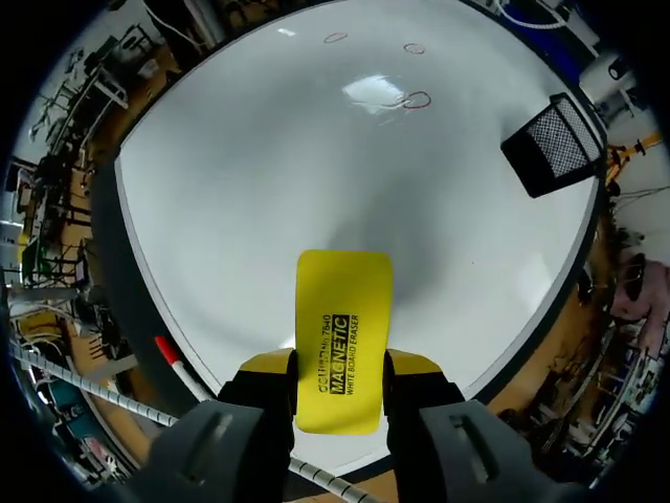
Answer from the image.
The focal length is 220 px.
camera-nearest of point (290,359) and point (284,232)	Point (290,359)
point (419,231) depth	17 centimetres
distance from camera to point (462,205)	17 centimetres
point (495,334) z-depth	16 centimetres
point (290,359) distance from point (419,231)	14 centimetres
